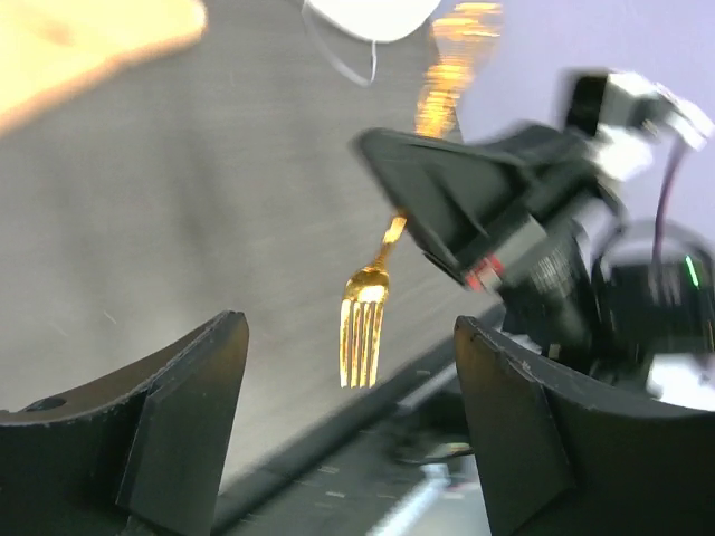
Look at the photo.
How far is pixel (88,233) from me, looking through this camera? 342 millimetres
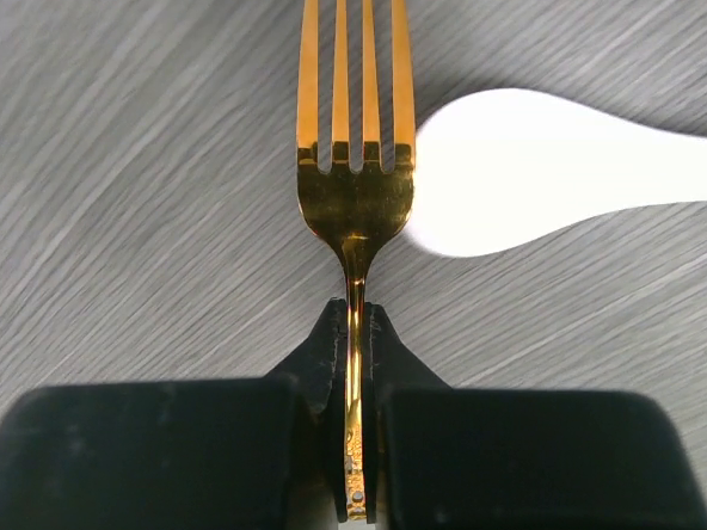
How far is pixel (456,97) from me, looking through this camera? 124 millimetres
